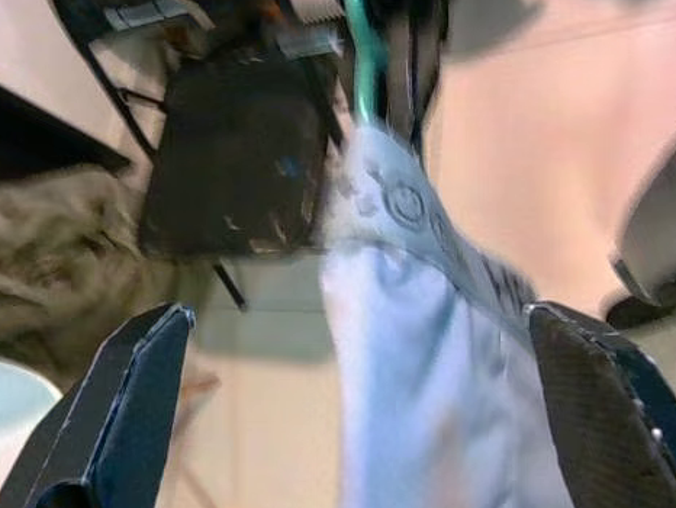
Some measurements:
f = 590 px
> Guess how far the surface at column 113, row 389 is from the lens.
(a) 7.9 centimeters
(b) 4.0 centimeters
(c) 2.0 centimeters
(a)
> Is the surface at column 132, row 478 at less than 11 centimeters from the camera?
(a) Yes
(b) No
(a)
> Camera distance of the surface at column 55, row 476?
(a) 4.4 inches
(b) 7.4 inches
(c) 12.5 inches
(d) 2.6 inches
(d)
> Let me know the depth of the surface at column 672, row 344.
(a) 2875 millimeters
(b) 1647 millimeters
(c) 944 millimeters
(c)
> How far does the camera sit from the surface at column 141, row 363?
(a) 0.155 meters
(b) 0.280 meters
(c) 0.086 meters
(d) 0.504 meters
(c)
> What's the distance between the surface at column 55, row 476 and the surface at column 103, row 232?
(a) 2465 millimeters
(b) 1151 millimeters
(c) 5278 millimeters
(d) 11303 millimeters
(b)
